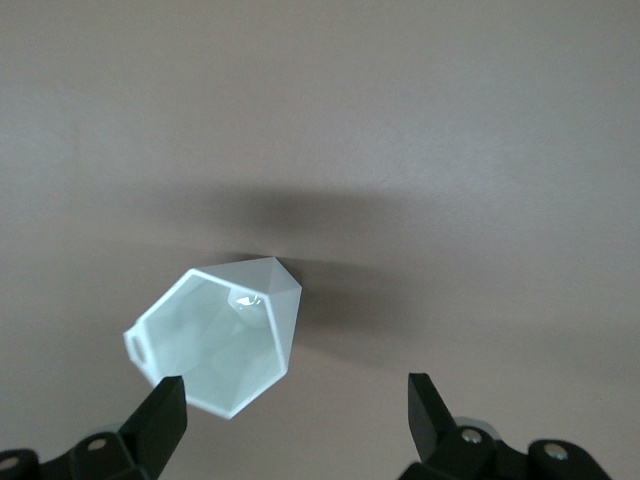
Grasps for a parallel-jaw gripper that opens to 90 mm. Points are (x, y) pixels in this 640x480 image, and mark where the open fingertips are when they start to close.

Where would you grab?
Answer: [[182, 377], [243, 255]]

